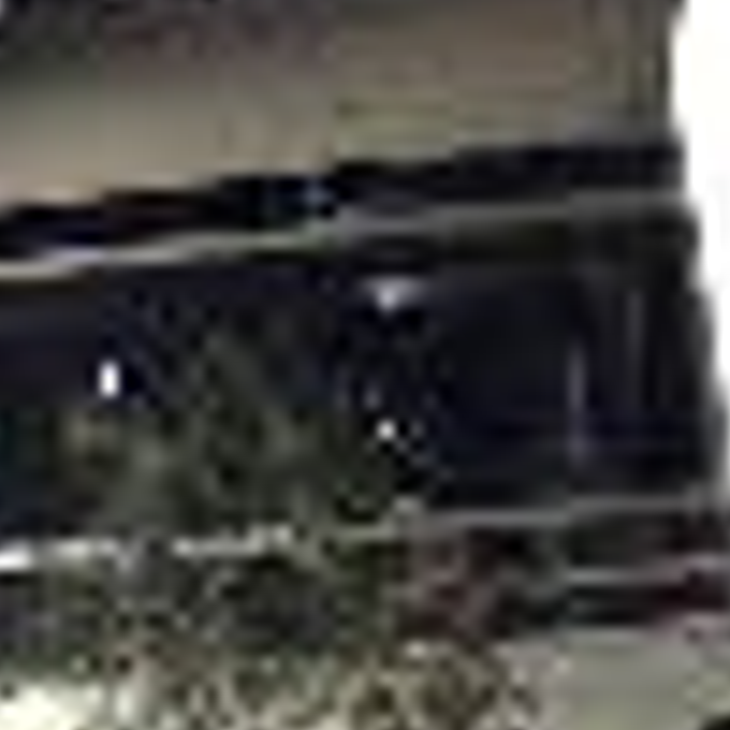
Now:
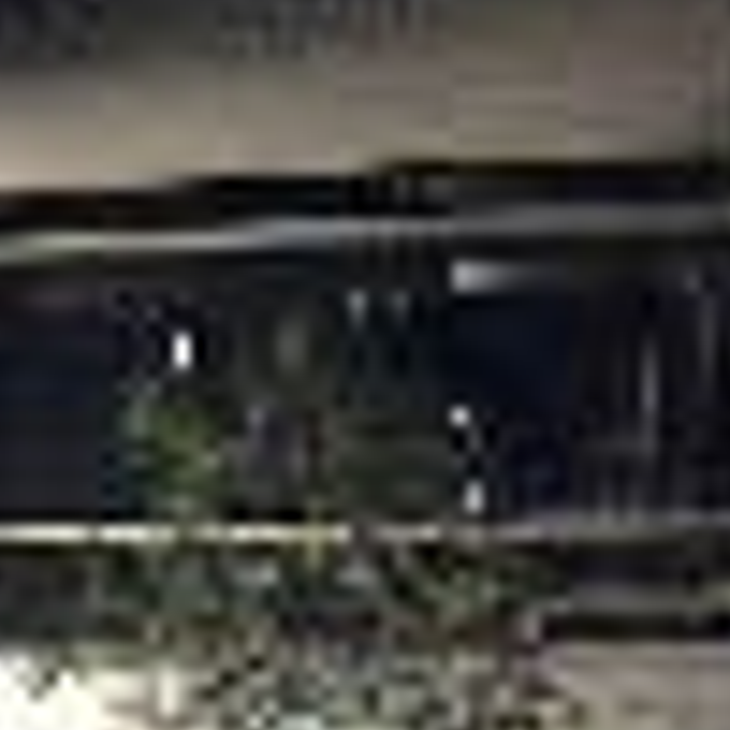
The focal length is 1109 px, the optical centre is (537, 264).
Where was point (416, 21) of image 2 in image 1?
[319, 31]
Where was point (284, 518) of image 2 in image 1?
[227, 527]
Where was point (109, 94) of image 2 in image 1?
[19, 116]
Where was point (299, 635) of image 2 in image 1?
[251, 636]
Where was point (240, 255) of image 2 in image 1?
[165, 269]
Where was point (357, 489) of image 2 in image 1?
[298, 489]
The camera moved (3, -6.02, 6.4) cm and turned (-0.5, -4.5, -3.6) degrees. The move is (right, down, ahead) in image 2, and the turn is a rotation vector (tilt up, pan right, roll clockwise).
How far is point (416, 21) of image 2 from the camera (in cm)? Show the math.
Match in image 1: (319, 31)
Lens distortion: small
Without the rotation = (319, 31) rotated by (0.5, 4.5, 3.6) degrees = (423, 13)
Shift in y = 13 − 21 = -8 px, too small to triangulate
Depth by eye ≈ 285.6 cm
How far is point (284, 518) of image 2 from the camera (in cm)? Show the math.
Match in image 1: (227, 527)
Lens distortion: too large to triangulate
Depth by eye ≈ 264.8 cm
